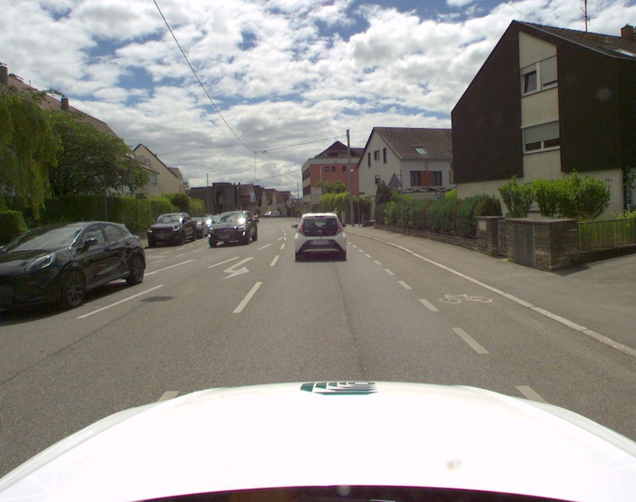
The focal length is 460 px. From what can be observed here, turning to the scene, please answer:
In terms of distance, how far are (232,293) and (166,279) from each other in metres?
3.05

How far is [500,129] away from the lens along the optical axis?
74.9 ft

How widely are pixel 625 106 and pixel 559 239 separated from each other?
34.7ft

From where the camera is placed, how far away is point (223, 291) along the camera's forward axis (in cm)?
908

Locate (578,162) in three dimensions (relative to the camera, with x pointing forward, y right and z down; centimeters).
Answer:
(1880, 1102, -371)

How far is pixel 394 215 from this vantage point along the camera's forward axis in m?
27.6

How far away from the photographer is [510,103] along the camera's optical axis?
22.0m

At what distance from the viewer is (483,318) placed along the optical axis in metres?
6.47

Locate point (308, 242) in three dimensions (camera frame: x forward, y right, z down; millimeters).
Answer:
(13703, -267, -292)

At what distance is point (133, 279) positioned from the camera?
1078cm

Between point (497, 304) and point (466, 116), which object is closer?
point (497, 304)

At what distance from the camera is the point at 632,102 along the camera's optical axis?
55.7 feet

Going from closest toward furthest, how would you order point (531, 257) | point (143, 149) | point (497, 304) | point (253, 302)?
point (497, 304), point (253, 302), point (531, 257), point (143, 149)

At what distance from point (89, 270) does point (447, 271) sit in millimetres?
7823

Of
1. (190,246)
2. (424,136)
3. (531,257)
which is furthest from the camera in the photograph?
(424,136)

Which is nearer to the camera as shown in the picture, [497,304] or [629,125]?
[497,304]

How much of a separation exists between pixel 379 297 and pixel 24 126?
39.8ft

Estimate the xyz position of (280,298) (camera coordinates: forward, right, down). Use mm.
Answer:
(8197, -650, 800)

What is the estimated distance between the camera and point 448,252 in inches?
591

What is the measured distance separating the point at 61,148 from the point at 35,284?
31.2ft

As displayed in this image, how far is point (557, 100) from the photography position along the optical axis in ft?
64.1

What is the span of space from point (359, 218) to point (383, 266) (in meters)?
27.0

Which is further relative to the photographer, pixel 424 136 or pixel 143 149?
pixel 143 149
